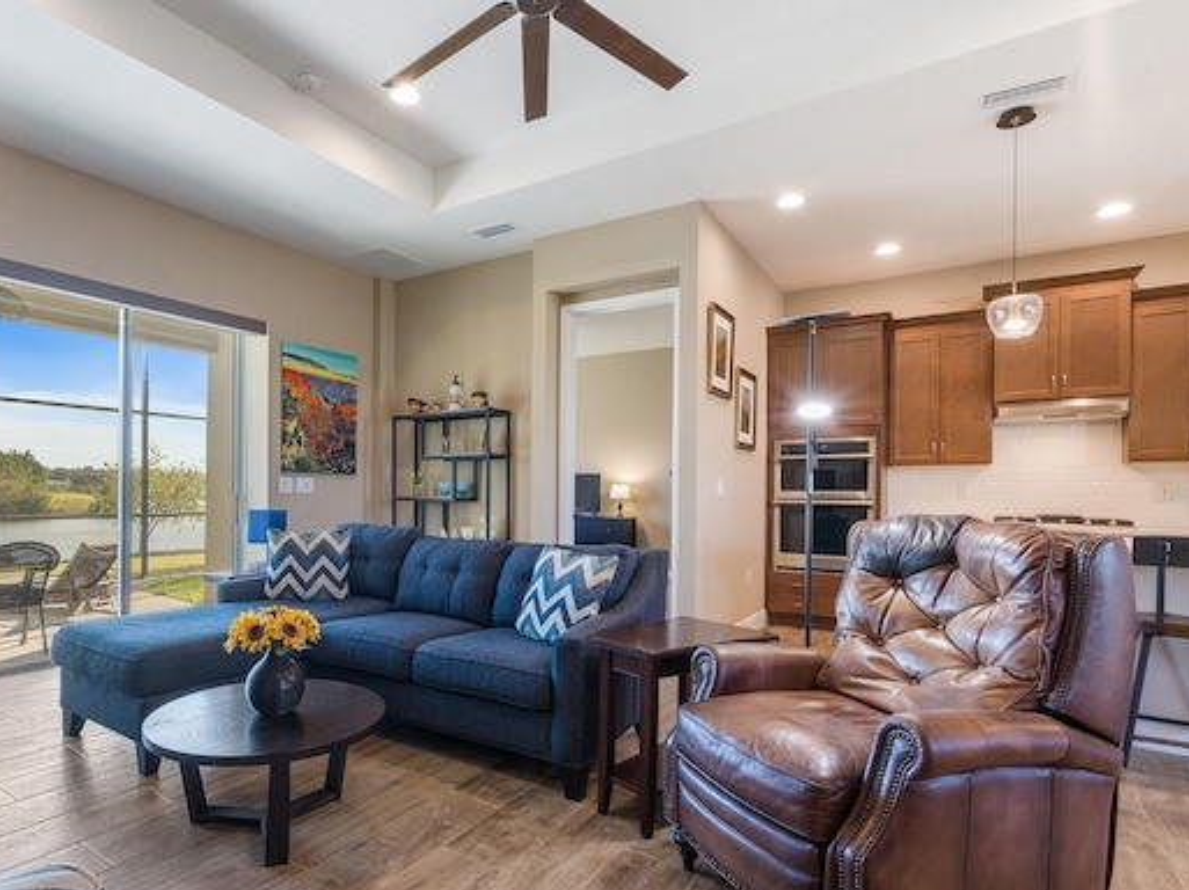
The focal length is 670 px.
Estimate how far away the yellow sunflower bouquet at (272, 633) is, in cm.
222.3
